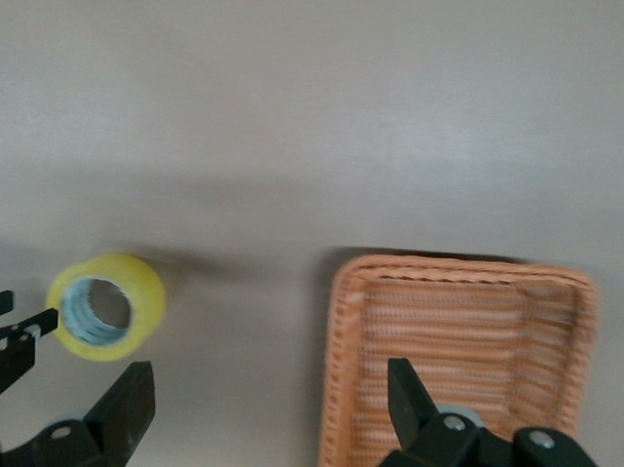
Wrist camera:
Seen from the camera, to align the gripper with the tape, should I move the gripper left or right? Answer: left
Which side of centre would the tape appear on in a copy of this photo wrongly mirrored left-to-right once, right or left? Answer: right
